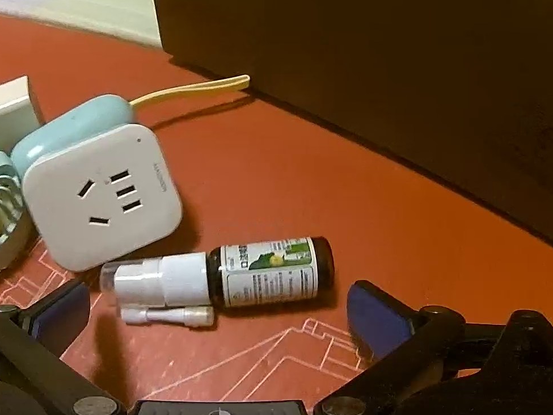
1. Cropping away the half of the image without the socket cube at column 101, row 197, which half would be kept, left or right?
left
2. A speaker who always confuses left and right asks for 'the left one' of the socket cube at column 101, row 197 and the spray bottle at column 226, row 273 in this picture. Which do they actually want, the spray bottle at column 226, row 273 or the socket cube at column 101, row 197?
the spray bottle
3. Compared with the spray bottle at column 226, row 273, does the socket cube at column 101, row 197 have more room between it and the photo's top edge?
no
